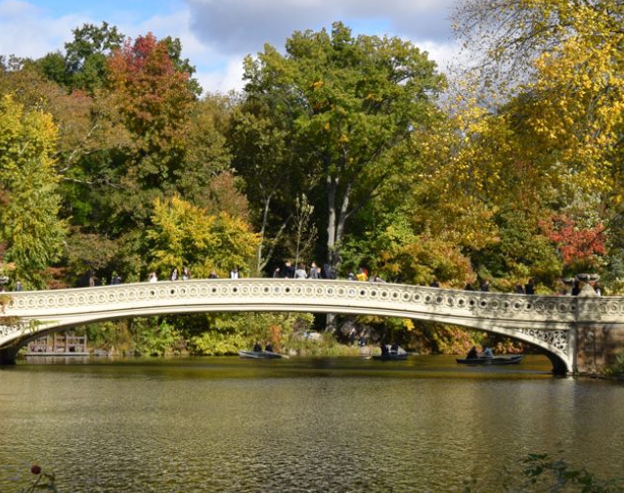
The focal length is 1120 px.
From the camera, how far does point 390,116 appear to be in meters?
43.8

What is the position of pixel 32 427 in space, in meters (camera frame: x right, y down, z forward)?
(-4.24, 2.76, 16.90)

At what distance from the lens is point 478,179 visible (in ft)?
67.0

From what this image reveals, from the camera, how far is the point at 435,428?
57.3ft

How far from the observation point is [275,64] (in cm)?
4451

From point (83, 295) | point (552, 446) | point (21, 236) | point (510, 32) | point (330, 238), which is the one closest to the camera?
point (552, 446)

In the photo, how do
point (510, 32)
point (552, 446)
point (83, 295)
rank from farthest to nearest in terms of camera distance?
point (83, 295), point (510, 32), point (552, 446)

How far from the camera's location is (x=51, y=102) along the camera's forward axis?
43.0 m

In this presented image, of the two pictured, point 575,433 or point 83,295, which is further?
point 83,295

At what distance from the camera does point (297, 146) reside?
46653mm

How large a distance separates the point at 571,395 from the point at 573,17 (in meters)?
9.36

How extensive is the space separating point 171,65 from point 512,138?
27459 millimetres

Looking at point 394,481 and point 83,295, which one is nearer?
point 394,481

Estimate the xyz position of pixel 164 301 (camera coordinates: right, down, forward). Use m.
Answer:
(-4.32, 1.62, 32.69)

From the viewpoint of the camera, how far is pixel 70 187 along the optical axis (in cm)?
4406

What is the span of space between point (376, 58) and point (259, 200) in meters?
8.48

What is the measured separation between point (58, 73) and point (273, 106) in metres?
18.1

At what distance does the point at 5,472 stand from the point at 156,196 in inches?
1195

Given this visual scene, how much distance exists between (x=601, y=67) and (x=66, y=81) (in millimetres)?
46266

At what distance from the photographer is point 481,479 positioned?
41.0 feet

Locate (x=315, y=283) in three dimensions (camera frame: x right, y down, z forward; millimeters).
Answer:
(98, 1068, 32587)

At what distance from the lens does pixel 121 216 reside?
4350cm

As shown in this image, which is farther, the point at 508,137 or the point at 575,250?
the point at 575,250
